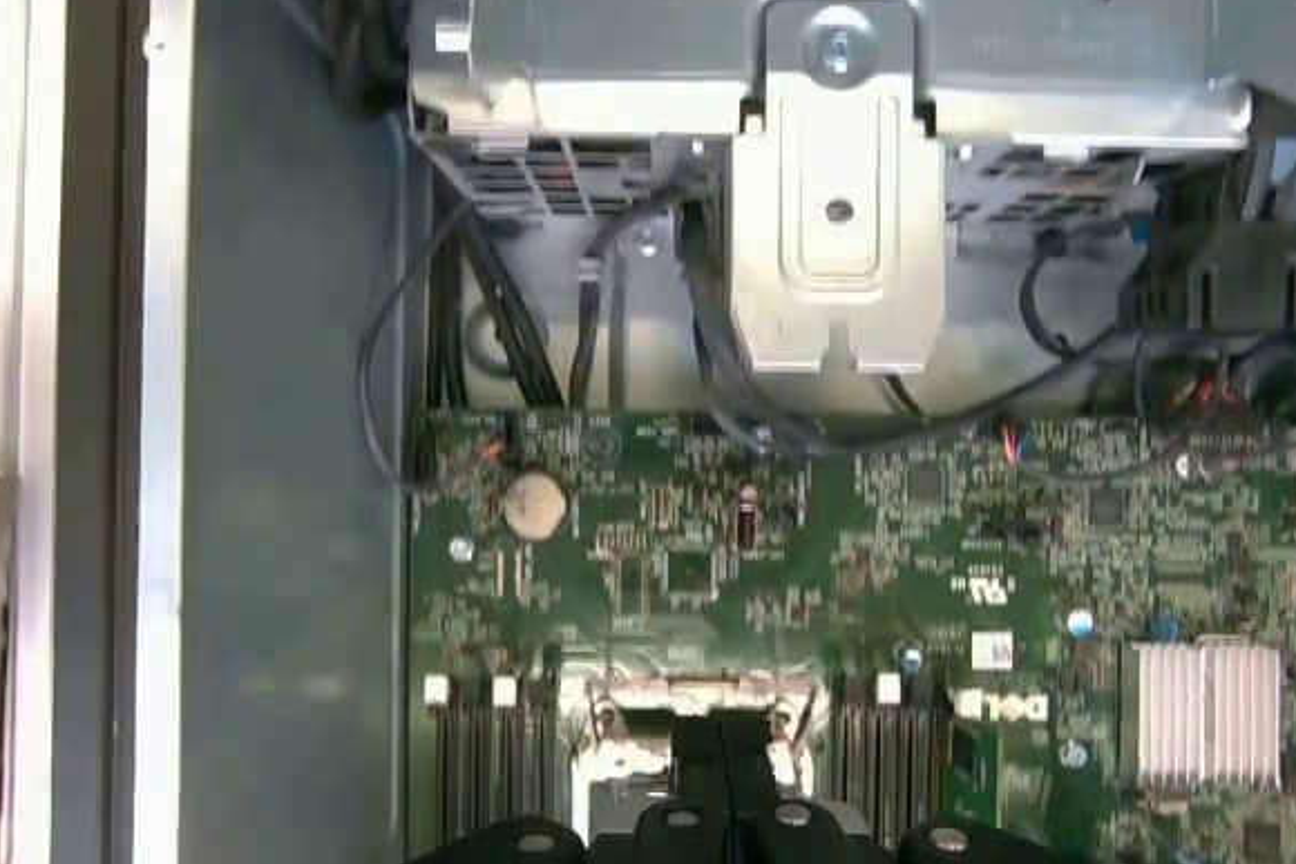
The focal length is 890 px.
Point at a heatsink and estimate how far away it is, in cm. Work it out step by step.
Pixel: (1201, 702)
Endpoints: (1125, 716), (1281, 716)
Apparent span = 1281 - 1125 = 156 px
Physical span: about 4.7 cm
Distance = focal length * physical span / apparent span = 890 * 4.7 / 156 = 26.8 cm
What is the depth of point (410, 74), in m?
0.198
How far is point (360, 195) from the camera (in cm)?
23.6
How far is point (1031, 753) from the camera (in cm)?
27.9
